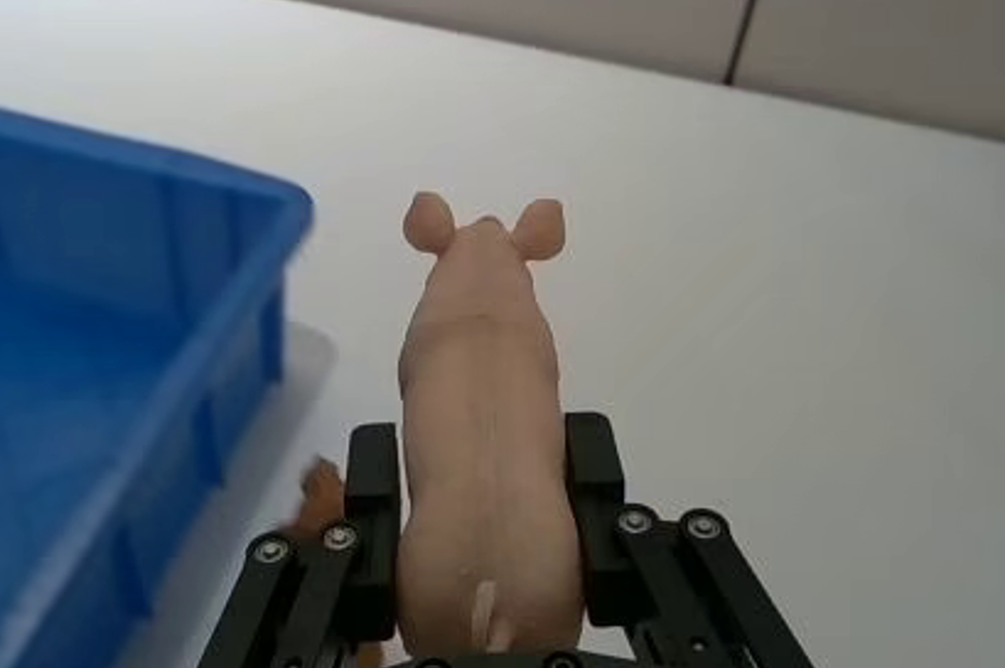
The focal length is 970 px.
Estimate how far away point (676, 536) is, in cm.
14.6
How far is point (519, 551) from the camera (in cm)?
14.5
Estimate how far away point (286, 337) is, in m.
0.363
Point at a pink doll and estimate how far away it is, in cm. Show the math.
Location: (480, 354)
Edge pixels: (404, 423), (561, 423)
Span in pixels = 561 - 404 = 157 px
Real span ≈ 2.6 cm
Depth = focal length * real span / span in pixels = 970 * 2.6 / 157 = 16.1 cm
